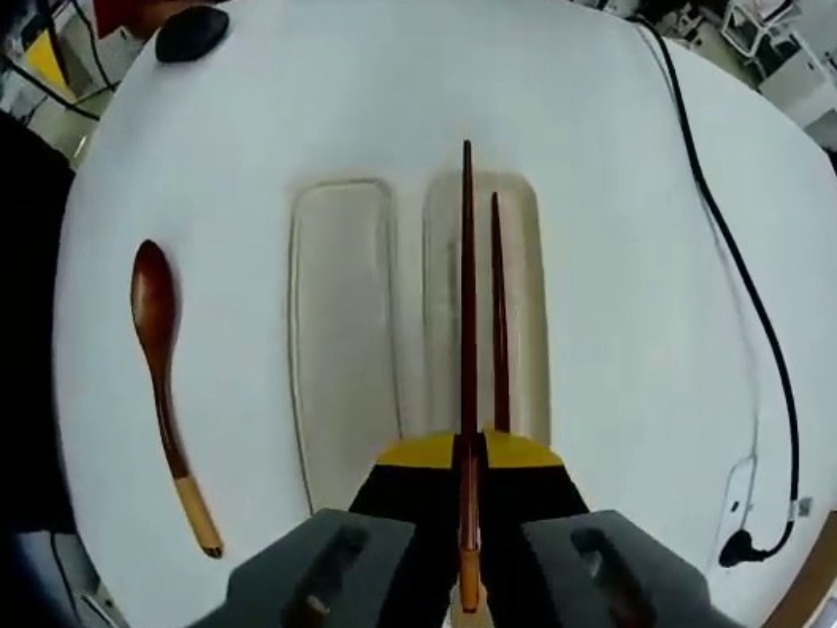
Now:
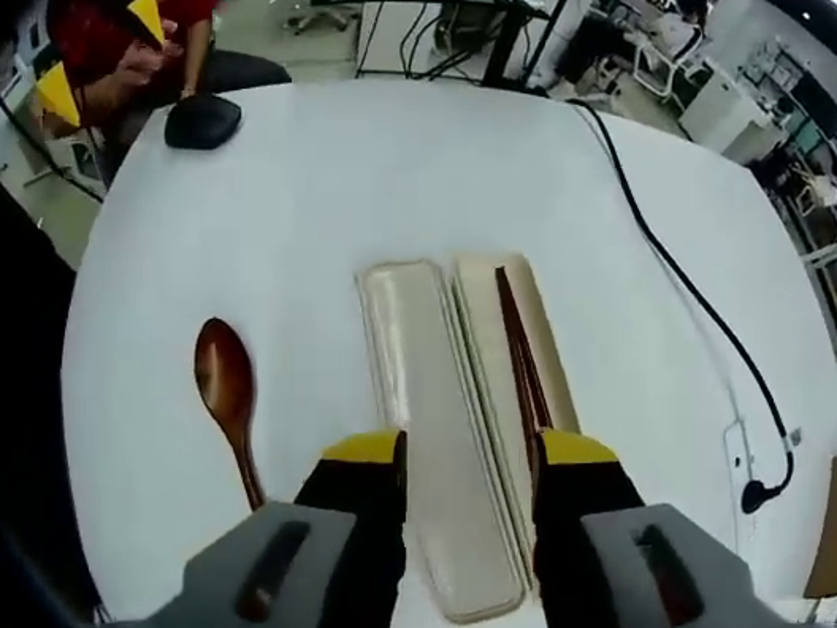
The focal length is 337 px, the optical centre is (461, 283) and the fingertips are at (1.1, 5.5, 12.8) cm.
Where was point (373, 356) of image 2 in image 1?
[291, 284]
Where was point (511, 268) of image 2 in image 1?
[507, 199]
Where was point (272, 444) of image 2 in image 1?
[189, 379]
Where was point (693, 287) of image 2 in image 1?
[741, 262]
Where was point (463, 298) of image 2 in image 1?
[428, 229]
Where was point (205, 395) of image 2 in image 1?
[135, 319]
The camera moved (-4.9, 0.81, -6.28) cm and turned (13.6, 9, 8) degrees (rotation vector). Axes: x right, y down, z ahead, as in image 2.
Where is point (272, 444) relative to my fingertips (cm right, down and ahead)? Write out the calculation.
Match in image 1: (189, 379)
Lens distortion: too large to triangulate
Depth by eye ~ 15.1 cm
Right of the camera ~ -10.7 cm
Down from the camera ~ 9.1 cm
Offset = (right, down, depth) - fingertips = (-10.7, 9.1, 15.1) - (1.1, 5.5, 12.8) = (-11.8, 3.6, 2.3) cm
If I closed now, would that point be between the fingertips? no
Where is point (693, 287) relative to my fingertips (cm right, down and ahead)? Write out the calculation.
Match in image 1: (741, 262)
Lens distortion: too large to triangulate
Depth by eye ~ 26.9 cm
Right of the camera ~ 22.3 cm
Down from the camera ~ 0.5 cm
Offset = (right, down, depth) - fingertips = (22.3, 0.5, 26.9) - (1.1, 5.5, 12.8) = (21.2, -5.0, 14.1) cm
If I closed now, would that point be between the fingertips? no
